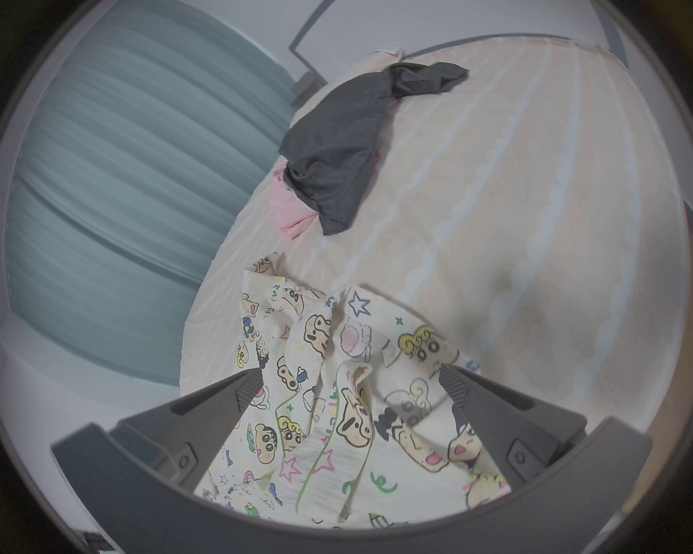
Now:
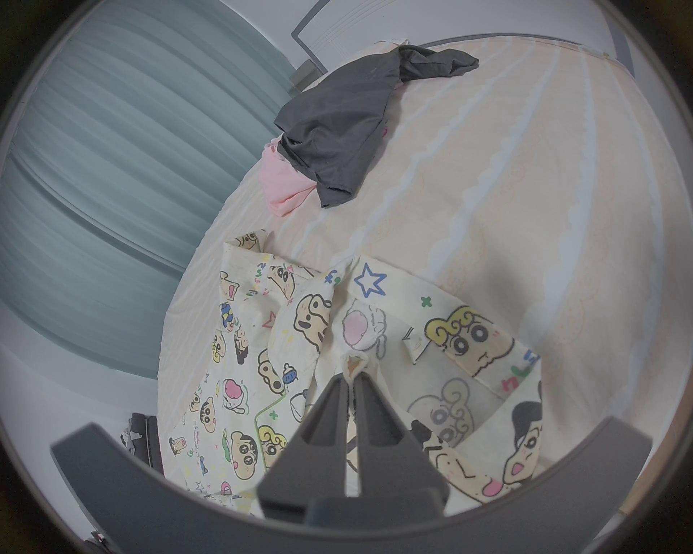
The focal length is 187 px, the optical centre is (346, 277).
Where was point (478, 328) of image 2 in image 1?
[433, 342]
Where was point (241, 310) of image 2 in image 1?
[261, 325]
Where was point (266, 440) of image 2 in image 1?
[284, 428]
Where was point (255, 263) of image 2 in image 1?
[271, 285]
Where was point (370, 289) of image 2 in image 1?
[359, 310]
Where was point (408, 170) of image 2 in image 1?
[394, 202]
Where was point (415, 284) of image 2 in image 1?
[391, 307]
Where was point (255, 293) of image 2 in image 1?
[272, 311]
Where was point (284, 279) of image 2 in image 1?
[295, 300]
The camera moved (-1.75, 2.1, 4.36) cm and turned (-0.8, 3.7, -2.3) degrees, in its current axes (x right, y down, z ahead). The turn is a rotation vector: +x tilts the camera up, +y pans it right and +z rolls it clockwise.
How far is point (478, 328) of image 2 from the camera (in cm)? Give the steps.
Same point in image 1: (433, 342)
Lens distortion: too large to triangulate
Depth by eye ≈ 8.8 cm
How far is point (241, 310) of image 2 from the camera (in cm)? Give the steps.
Same point in image 1: (261, 325)
Lens distortion: too large to triangulate
Depth by eye ≈ 19.2 cm
